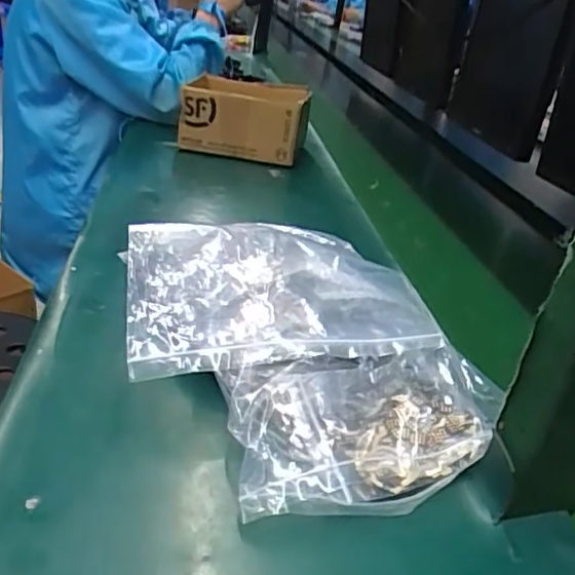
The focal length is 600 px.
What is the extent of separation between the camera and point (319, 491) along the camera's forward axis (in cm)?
34.3

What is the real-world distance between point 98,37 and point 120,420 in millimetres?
889

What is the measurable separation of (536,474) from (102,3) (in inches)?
44.03

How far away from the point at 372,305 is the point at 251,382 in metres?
0.117

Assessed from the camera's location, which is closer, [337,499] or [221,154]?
[337,499]

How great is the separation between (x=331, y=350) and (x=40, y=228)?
3.523 feet

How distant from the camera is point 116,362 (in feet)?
1.512

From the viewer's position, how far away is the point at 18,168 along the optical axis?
4.280 feet

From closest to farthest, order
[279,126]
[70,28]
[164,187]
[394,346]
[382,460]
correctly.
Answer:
[382,460] < [394,346] < [164,187] < [279,126] < [70,28]

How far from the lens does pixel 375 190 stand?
0.952 metres

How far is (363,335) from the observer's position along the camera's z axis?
427mm

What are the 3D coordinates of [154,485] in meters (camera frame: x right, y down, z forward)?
(-0.082, 0.122, 0.367)

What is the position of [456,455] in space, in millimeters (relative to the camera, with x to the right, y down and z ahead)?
(111, 110, 392)

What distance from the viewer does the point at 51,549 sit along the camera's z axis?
32.0 cm

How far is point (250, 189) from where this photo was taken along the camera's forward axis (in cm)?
88.6

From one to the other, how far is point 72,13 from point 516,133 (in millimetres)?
918

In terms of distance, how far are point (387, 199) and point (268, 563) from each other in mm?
697

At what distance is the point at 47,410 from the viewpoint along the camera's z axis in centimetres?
40.9

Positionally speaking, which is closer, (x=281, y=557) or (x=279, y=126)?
(x=281, y=557)

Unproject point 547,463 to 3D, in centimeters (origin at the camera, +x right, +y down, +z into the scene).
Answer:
(15.0, 10.2, 34.4)

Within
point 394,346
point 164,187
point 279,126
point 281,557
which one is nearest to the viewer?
point 281,557

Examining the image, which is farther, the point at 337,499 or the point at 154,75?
the point at 154,75

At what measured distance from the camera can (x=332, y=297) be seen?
47.0cm
